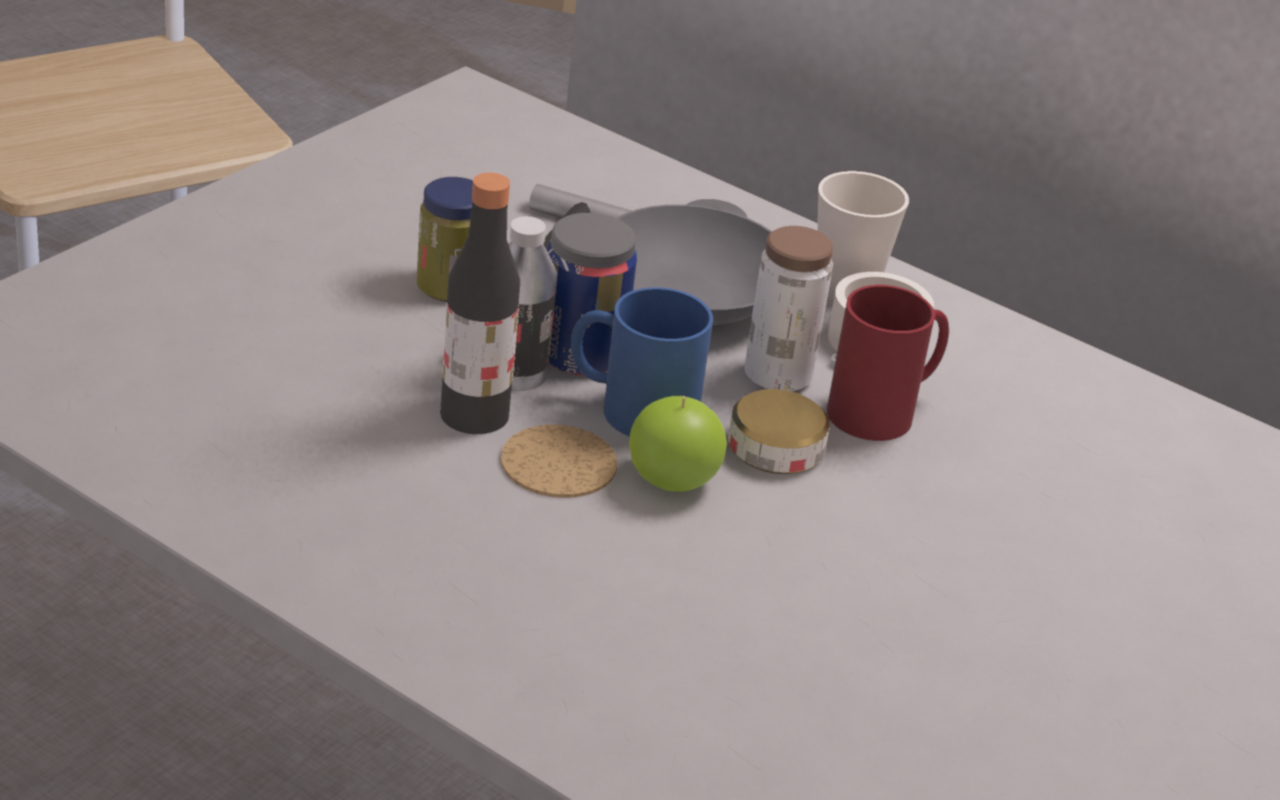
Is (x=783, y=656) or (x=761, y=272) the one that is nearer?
(x=783, y=656)

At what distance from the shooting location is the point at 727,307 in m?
1.973

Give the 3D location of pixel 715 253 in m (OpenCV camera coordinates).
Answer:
(0.074, -0.143, 2.115)

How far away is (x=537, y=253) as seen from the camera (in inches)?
72.95

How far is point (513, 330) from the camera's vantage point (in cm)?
181.5

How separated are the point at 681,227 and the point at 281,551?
603mm

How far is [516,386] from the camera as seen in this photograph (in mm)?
1911

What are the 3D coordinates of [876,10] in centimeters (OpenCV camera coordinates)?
(25.4, -41.8, 232.3)

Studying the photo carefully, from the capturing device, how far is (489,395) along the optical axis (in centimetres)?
183.4

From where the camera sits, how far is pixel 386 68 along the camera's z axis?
4.419 m

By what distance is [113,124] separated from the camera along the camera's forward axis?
316.9 cm

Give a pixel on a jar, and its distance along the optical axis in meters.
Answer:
[789, 308], 1.897 meters

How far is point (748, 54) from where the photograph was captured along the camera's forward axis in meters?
2.451

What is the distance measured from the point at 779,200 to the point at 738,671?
97.9 cm

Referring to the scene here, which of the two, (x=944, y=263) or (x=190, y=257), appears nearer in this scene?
(x=190, y=257)

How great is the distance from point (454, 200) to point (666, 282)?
0.771ft

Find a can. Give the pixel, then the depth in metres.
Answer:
(778, 431), 1.843 metres

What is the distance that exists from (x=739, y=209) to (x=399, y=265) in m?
0.356

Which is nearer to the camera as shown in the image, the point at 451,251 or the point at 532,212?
the point at 451,251
